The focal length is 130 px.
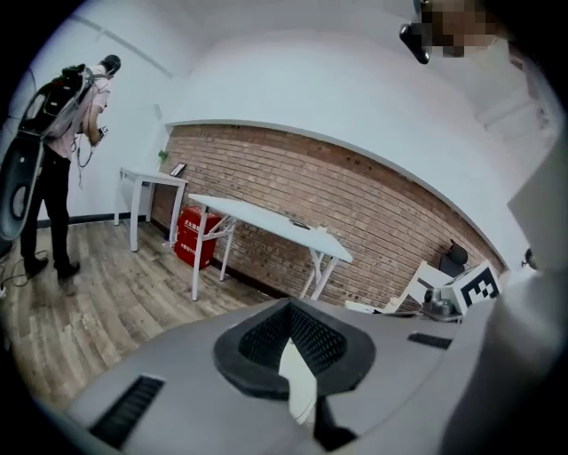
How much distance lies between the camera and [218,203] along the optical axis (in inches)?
23.33

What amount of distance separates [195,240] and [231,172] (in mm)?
705

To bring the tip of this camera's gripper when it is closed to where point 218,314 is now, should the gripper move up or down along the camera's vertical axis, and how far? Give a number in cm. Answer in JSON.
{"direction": "down", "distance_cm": 54.5}

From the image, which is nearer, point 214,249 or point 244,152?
point 244,152

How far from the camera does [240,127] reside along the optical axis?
1.094 m

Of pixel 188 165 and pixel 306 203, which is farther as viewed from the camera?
pixel 188 165

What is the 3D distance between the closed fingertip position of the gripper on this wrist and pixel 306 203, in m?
0.982

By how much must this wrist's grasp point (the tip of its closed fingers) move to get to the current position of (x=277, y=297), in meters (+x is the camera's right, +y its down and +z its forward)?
(-0.087, 0.588, 1.056)

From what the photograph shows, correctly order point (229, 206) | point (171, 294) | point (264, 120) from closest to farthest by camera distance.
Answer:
point (229, 206) < point (171, 294) < point (264, 120)

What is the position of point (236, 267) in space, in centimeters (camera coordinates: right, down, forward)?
(-48.2, 37.7, 123.6)

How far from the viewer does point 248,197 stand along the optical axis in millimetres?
1141

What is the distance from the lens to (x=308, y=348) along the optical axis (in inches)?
2.91

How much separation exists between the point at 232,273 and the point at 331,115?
5.322 feet

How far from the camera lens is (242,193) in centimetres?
114.8

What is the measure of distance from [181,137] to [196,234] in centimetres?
136.5

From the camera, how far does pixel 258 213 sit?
73.8cm

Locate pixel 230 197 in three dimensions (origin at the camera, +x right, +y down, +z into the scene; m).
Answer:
(-0.519, -0.289, 1.178)

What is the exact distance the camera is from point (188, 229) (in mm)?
1081

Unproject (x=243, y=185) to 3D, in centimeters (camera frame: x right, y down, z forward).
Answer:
(-37.9, -39.1, 114.0)

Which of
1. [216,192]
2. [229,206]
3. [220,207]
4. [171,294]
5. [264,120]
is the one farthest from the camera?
[216,192]

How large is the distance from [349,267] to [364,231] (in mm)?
323

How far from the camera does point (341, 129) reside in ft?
2.618

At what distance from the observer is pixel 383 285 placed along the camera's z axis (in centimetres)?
96.9

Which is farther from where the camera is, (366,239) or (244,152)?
(244,152)

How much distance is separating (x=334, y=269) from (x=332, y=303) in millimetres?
337

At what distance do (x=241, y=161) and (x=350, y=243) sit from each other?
3.884 feet

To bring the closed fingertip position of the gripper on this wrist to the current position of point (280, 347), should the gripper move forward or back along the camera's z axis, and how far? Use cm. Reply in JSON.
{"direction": "back", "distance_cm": 2.2}
